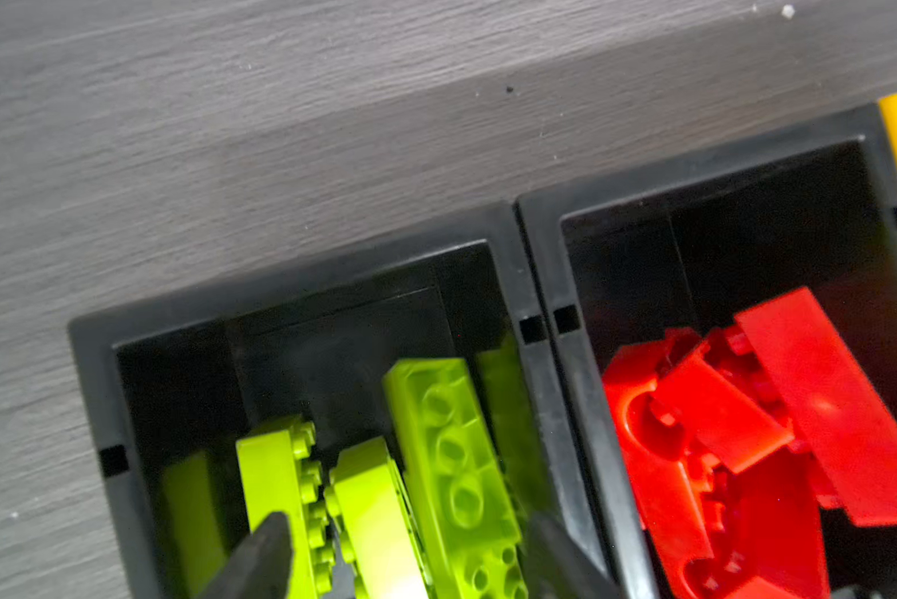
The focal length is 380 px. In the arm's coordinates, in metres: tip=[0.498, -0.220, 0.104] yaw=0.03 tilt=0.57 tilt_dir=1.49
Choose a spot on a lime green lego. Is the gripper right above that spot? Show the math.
Lime green lego: at (468, 526)
Where the gripper would land: (392, 489)
Offset right in the picture ≈ 0.026 m
Offset up in the picture ≈ -0.011 m
Picture right, in the arm's axes = (cos(yaw), sin(yaw)) = (cos(0.03), sin(0.03)) = (1.000, 0.030)
Picture up, in the arm's axes = (-sin(yaw), cos(yaw)) = (-0.030, 1.000)
Move = offset right · picture right + offset up · picture up = 0.026 · (1.000, 0.030) + (-0.011) · (-0.030, 1.000) = (0.026, -0.010) m
Goal = tip + move = (0.498, -0.220) + (0.026, -0.010) = (0.524, -0.230) m
Distance to move = √(0.026² + (-0.010)²) = 0.028 m
Lined up (within 0.02 m)? 0.028 ≥ 0.02, so no
